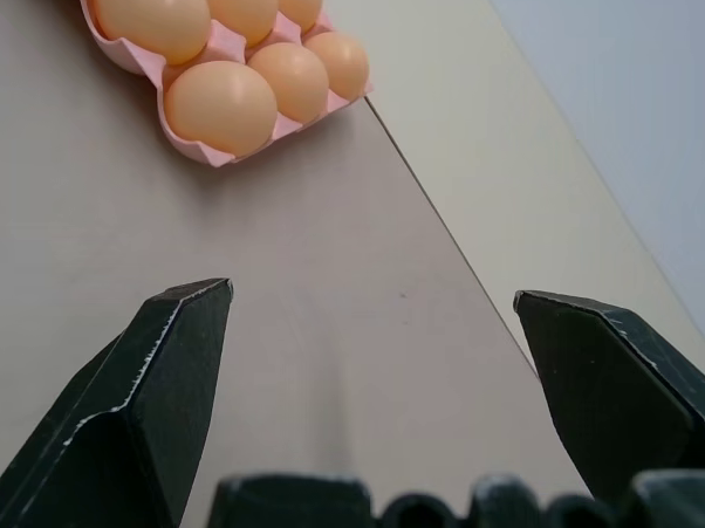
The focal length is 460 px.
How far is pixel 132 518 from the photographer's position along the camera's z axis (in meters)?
0.062

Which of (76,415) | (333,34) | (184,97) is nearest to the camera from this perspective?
(76,415)

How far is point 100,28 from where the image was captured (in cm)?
17.8

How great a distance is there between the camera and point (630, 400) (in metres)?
0.067

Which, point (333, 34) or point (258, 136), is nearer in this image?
point (258, 136)

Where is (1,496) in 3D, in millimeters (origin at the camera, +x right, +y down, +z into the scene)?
(-39, 26, 50)

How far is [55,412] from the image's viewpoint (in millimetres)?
57

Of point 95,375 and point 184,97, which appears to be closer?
point 95,375

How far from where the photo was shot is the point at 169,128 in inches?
7.08

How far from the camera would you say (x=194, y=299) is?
79 millimetres

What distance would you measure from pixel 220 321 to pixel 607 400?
2.86 inches

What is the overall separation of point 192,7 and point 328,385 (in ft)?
0.539

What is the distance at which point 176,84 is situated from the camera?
185mm

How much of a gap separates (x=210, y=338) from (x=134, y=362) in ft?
0.088

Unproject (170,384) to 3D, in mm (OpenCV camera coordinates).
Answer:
(-27, 18, 67)

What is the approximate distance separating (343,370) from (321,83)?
139 mm

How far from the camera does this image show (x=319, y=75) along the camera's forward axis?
0.749ft

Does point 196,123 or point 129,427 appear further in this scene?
point 196,123

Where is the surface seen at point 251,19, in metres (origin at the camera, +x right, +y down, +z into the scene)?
(-0.048, -0.116, 0.217)

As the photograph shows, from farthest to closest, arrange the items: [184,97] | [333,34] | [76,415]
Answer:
[333,34] > [184,97] > [76,415]

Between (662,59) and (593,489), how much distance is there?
654mm

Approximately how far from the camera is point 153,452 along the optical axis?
6.1 centimetres

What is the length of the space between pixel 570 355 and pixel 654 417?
20 millimetres
